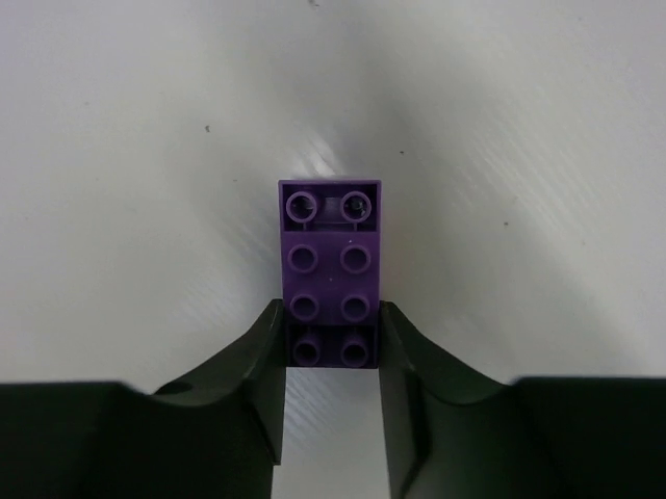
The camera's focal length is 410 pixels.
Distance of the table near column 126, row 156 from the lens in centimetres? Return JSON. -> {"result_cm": 14.5}
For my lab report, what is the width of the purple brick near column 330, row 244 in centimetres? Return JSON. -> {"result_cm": 3.1}
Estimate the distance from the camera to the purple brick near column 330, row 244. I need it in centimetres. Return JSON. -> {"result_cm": 12.9}
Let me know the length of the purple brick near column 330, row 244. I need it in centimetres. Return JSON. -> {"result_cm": 6.2}
